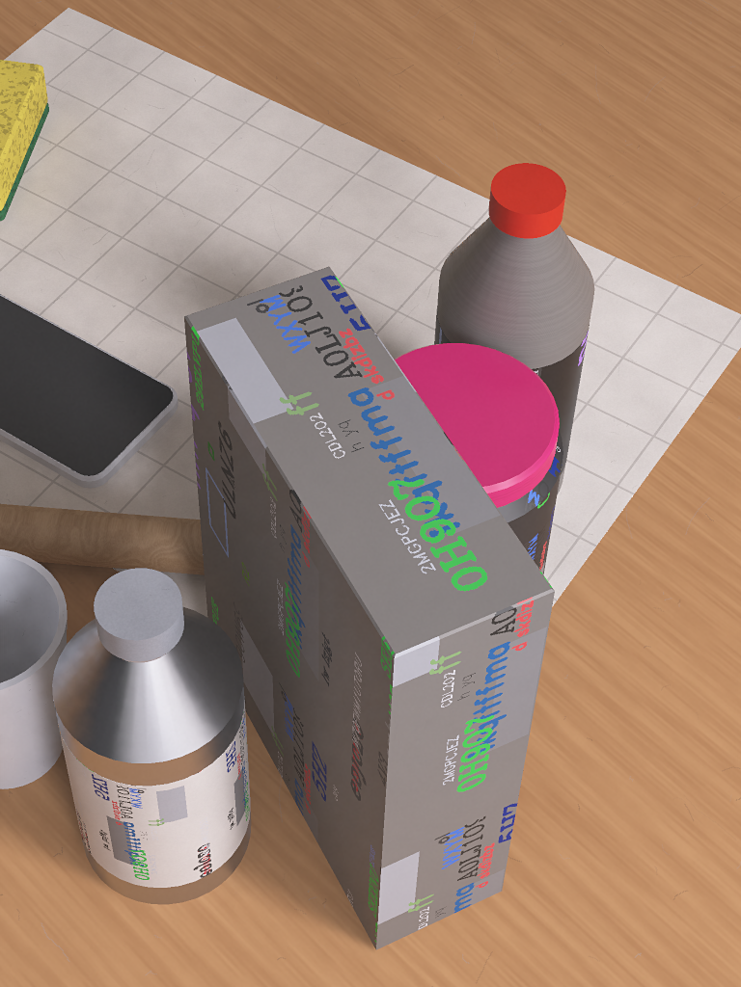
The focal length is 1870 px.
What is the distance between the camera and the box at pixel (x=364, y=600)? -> 57.8 centimeters
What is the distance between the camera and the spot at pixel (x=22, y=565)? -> 73.4 centimeters
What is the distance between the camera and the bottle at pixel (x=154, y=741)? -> 65.1 centimeters
